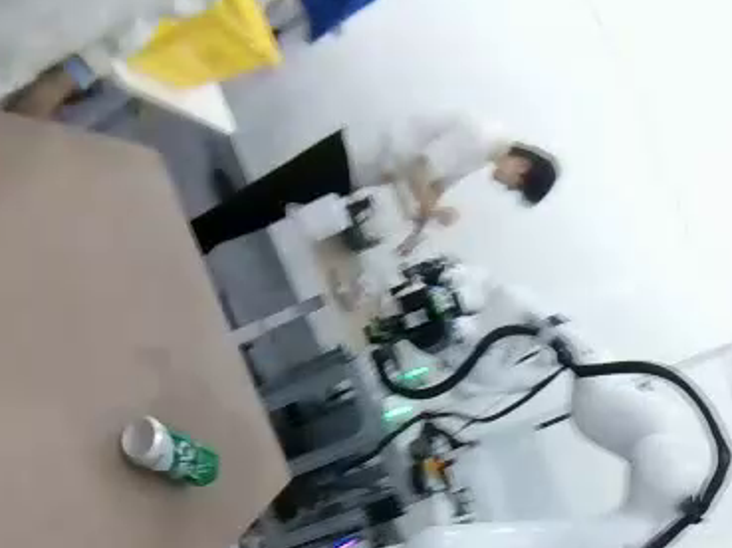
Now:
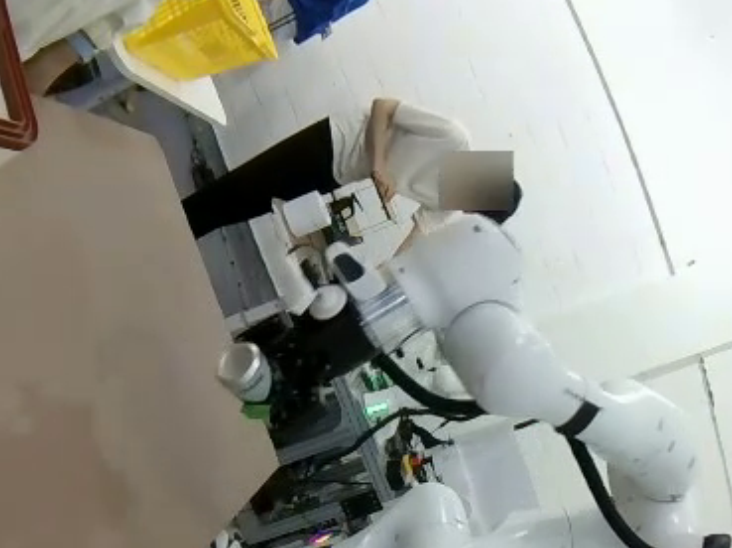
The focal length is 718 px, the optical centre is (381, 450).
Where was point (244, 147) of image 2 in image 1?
[267, 152]
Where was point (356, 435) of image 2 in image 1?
[377, 440]
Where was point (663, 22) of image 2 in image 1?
[677, 13]
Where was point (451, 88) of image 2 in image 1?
[466, 85]
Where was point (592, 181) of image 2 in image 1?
[611, 176]
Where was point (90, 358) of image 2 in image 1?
[85, 383]
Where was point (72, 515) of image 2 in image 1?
[67, 545]
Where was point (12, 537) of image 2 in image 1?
out of view
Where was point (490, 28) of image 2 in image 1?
[504, 24]
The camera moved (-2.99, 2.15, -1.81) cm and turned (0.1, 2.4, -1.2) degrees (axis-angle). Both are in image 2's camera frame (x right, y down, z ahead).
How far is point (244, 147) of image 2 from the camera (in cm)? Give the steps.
Same point in image 1: (267, 152)
Lens distortion: too large to triangulate
Depth ≈ 418.7 cm
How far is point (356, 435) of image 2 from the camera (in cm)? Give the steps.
Same point in image 1: (377, 440)
Lens distortion: small
With the camera's turn undone = (377, 440) rotated by (-0.1, -2.4, 1.2) degrees = (347, 441)
Shift in x = 347 - 356 = -9 px, too small to triangulate
Depth ≈ 272.1 cm
